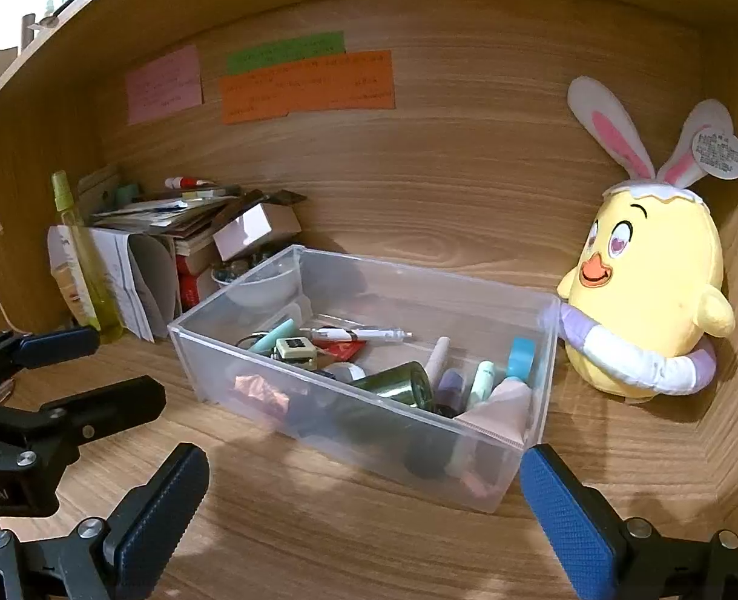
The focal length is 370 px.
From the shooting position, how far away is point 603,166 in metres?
0.298

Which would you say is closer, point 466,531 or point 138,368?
point 466,531

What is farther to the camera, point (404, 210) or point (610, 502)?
point (404, 210)

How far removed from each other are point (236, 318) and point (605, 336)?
0.292 meters

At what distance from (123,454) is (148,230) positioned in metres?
0.216

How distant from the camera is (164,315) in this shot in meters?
0.379

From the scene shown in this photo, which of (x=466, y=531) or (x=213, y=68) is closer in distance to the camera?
(x=466, y=531)

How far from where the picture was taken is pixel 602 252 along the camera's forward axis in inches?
9.64

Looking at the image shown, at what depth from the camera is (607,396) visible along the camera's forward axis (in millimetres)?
269

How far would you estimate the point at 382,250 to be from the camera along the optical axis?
42.2 cm

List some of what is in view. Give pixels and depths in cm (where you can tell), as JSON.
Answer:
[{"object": "yellow plush chick", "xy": [648, 300], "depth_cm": 20.3}, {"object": "clear plastic bin", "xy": [224, 360]}, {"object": "dark green bottle", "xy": [393, 381], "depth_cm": 21.6}]

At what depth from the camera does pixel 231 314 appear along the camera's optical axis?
0.307m

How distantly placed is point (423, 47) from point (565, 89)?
140mm

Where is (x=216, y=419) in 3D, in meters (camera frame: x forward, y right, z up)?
(0.273, -0.124, -0.094)

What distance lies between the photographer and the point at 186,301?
40.0cm

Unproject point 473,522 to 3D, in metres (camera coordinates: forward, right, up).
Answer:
(0.188, 0.064, -0.130)

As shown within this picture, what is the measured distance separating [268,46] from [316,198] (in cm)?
19.5

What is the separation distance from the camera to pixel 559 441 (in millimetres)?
235
